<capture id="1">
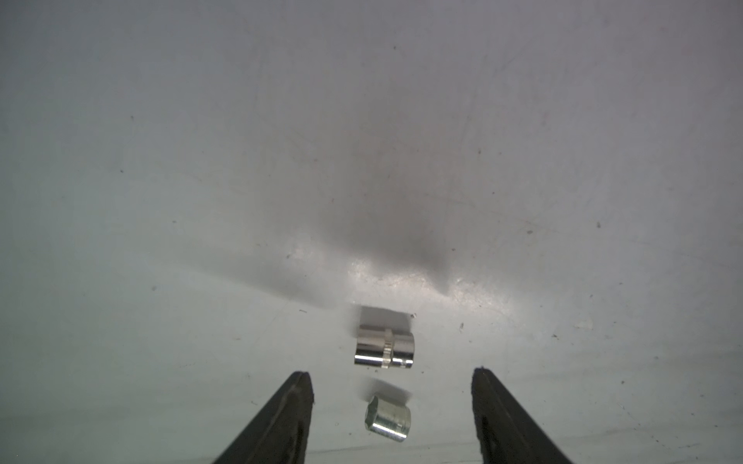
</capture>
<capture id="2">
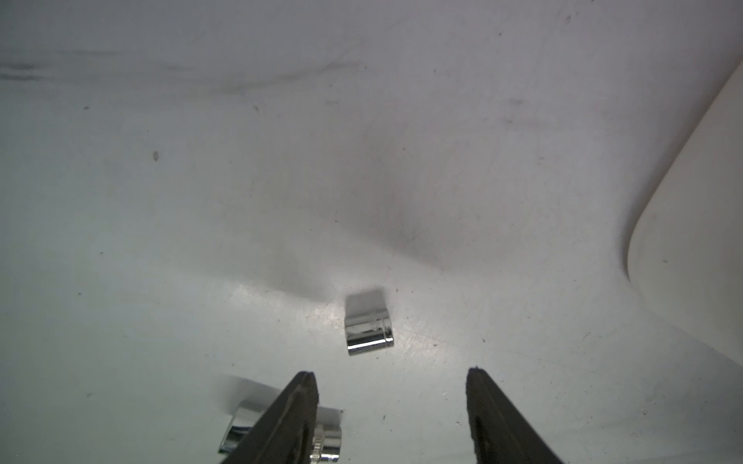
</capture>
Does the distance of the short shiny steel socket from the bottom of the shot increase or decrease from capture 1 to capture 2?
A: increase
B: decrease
A
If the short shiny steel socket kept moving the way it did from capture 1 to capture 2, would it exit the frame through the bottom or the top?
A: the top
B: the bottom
A
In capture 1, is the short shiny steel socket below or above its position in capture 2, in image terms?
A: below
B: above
A
